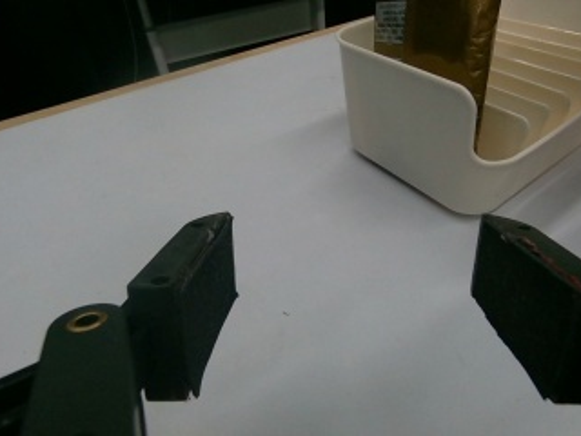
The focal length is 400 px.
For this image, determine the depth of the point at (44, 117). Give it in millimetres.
It's 425mm away.
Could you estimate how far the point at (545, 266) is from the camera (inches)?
Maybe 2.8in.
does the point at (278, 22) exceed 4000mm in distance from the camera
no
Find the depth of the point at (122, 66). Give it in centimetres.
Somewhere near 163.5cm.
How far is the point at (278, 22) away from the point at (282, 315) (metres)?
Straight line: 1.898m.
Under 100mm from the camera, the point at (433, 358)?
no
